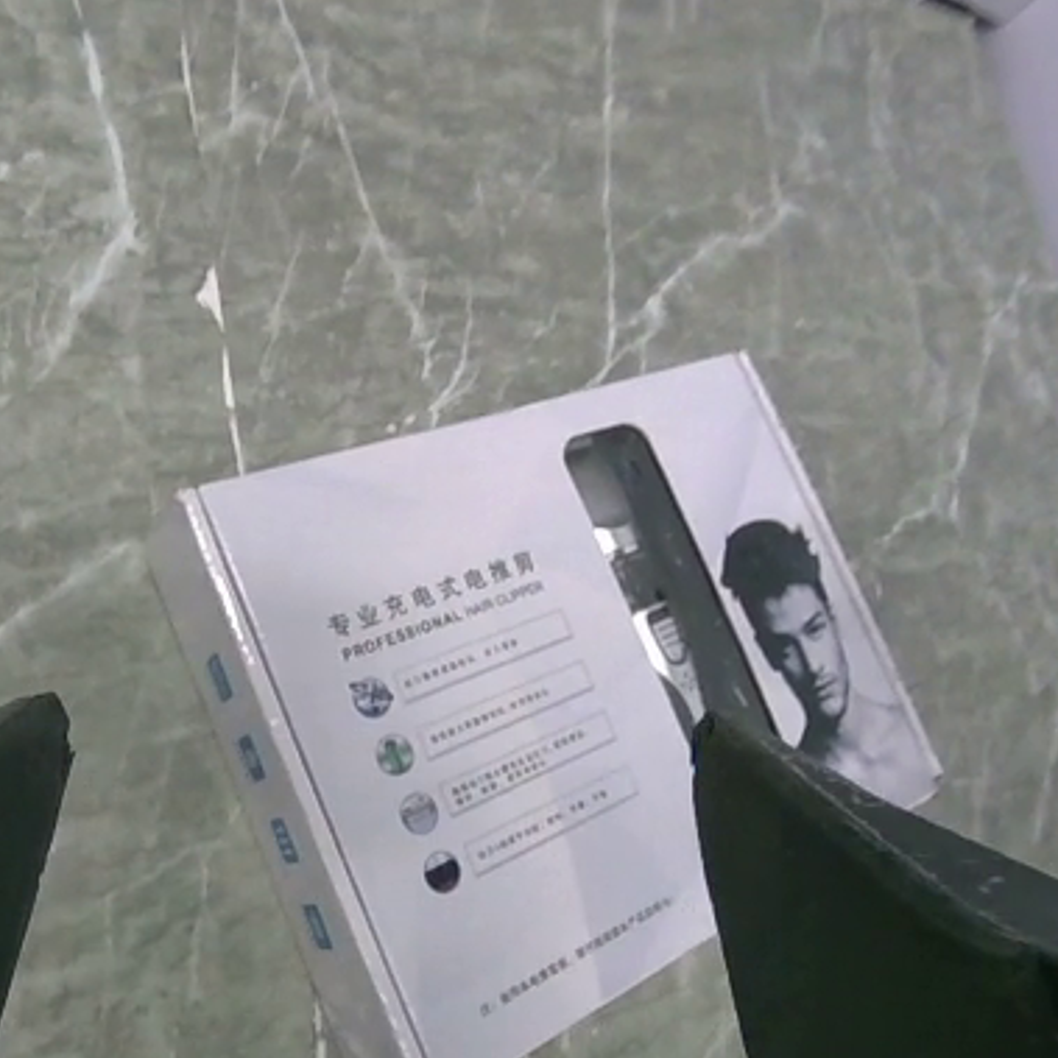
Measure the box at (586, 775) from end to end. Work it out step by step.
Physical size ≈ 20.4 cm
Edge pixels: (451, 428), (661, 966)
Size in the image = √((661 − 451)² + (966 − 428)²) = 578 px
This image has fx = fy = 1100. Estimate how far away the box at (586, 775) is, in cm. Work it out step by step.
Depth = focal length × physical size / size in the image = 1100 × 20.4 / 578 = 38.8 cm
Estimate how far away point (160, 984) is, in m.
0.361
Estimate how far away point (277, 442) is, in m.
0.437
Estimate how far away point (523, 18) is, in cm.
57.2
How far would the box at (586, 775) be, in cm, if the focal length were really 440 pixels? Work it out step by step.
Depth = focal length × physical size / size in the image = 440 × 20.4 / 578 = 15.5 cm
